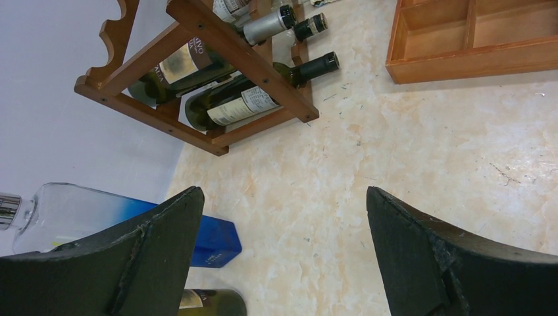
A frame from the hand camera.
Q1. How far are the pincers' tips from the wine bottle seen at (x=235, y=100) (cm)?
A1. 36.9 cm

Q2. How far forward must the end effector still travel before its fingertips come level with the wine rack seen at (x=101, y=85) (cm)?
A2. 23.7 cm

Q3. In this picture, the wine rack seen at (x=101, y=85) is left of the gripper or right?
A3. Left

